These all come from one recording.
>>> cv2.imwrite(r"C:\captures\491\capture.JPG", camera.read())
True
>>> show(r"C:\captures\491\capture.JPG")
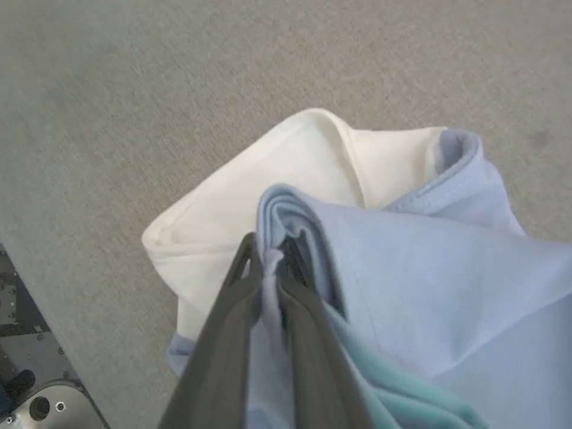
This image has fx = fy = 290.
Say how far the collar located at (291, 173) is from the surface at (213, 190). 4.5 cm.
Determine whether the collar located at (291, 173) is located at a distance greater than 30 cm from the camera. Nope.
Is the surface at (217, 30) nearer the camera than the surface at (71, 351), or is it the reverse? The surface at (71, 351).
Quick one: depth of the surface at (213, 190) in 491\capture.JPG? 16.2 cm.
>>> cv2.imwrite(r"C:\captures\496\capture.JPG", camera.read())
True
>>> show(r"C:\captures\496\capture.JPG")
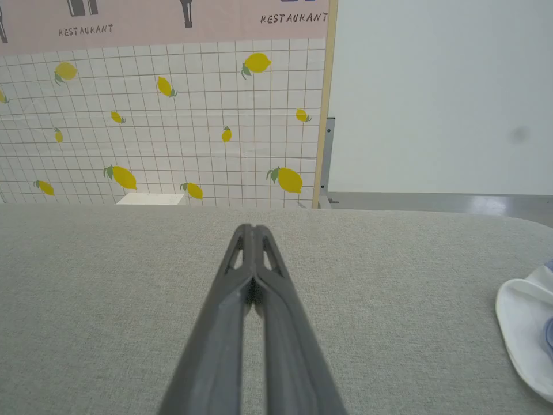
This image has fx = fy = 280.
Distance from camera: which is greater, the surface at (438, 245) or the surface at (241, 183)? The surface at (241, 183).
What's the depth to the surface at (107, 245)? 34.8 cm.
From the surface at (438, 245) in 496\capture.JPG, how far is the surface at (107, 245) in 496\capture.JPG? 42.1 cm.
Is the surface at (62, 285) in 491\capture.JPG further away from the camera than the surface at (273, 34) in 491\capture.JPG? Nope.
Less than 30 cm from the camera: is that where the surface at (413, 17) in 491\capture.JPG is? Yep.
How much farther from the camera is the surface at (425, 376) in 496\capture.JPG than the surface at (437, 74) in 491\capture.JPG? 3.3 cm.
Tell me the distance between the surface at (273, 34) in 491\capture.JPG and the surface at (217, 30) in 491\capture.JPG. 3.7 cm.
